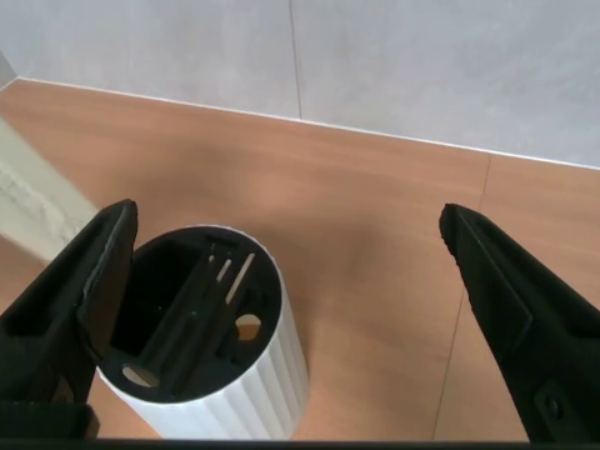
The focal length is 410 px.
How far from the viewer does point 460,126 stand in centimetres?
64.1

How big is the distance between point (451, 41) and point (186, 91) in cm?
49.1

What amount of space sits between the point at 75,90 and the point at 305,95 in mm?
588

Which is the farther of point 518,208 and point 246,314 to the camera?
point 518,208

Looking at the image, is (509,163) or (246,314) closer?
(246,314)

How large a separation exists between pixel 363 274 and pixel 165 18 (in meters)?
0.55

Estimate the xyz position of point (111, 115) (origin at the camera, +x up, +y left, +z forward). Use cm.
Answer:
(24.2, 41.5, 86.1)

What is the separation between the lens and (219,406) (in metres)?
0.27

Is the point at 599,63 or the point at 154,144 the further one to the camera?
the point at 154,144

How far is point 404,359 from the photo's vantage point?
47.6 centimetres

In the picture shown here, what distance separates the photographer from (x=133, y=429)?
1.378 ft

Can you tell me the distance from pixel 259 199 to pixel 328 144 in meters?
0.16

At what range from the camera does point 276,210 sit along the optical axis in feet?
2.11

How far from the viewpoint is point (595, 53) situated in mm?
507

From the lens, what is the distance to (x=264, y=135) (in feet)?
2.46

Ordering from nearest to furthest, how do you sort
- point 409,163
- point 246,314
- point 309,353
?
point 246,314
point 309,353
point 409,163

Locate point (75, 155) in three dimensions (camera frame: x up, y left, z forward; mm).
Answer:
(140, 453, 781)

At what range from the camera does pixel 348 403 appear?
44.5 cm

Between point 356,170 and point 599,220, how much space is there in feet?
1.11

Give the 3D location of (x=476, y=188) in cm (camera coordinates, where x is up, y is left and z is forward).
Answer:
(5.4, -25.8, 62.3)

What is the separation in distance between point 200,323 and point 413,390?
0.27 m

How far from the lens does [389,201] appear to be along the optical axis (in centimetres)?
63.4

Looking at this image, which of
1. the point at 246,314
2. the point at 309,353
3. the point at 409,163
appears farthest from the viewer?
the point at 409,163
